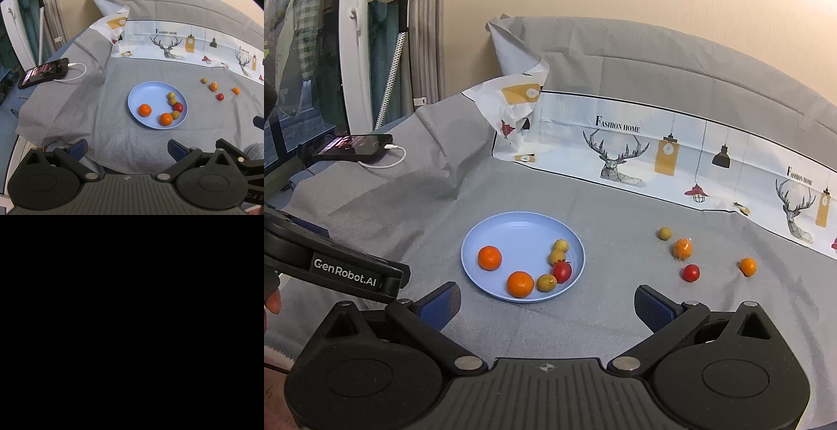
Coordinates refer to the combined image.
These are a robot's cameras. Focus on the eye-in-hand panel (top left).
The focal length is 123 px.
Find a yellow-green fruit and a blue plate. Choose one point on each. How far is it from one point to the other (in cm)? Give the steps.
Yellow-green fruit: at (204, 80), depth ≈ 46.4 cm
Blue plate: at (148, 89), depth ≈ 43.4 cm
Difference across the image ≈ 27.4 cm
Depth difference = 46.4 - 43.4 = 3.0 cm
Distance = sqrt(difference across the image^2 + depth difference^2) = sqrt(27.4^2 + 3.0^2) = 27.6 cm
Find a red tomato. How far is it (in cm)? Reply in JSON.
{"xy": [220, 96], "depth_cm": 40.2}
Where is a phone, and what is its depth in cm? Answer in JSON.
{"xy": [43, 73], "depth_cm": 25.4}
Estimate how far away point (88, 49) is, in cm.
35.3
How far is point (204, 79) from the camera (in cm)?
46.3
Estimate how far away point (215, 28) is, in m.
0.479
